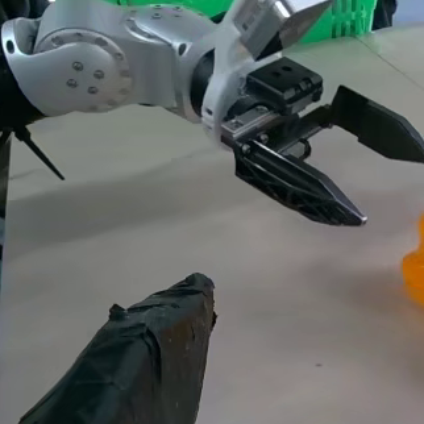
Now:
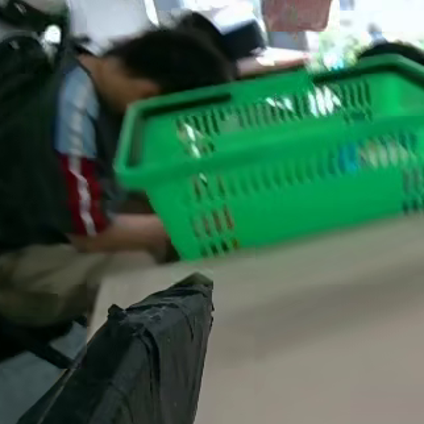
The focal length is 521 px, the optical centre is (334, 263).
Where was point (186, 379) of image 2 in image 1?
on the gripper
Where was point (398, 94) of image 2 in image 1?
out of view
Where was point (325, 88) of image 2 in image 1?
out of view
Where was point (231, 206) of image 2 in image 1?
hidden
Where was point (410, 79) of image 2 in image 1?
out of view
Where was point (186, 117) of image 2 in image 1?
out of view
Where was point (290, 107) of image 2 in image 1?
out of view
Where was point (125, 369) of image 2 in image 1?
on the gripper
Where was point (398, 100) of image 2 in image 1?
out of view
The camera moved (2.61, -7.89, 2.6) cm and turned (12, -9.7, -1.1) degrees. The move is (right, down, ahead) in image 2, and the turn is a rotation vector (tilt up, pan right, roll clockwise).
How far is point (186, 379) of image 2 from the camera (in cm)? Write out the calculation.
In image 1: it moves with the camera, so can't triangulate
Estimated depth ≈ 8.4 cm
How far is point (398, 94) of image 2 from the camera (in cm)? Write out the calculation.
In image 1: out of view, so can't triangulate
Estimated depth ≈ 82.8 cm
